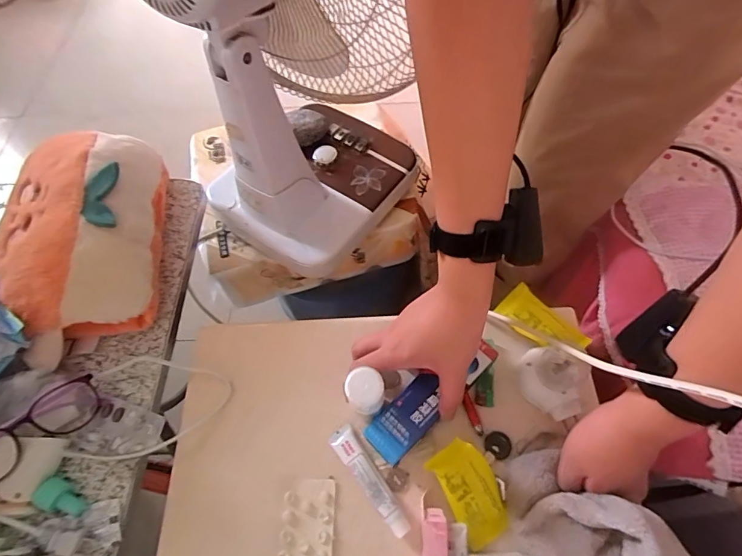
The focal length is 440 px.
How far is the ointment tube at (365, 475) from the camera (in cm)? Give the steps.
Edge pixels: (337, 430), (406, 534)
True size ≈ 12.6 cm
Apparent size = √((406 - 337)² + (534 - 430)²) = 125 px
Depth = focal length × true size / apparent size = 440 × 12.6 / 125 = 44.4 cm
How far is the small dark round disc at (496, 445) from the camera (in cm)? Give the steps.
Edge pixels: (497, 431), (497, 460)
True size ≈ 3.1 cm
Apparent size = 460 - 431 = 29 px
Depth = focal length × true size / apparent size = 440 × 3.1 / 29 = 47.0 cm
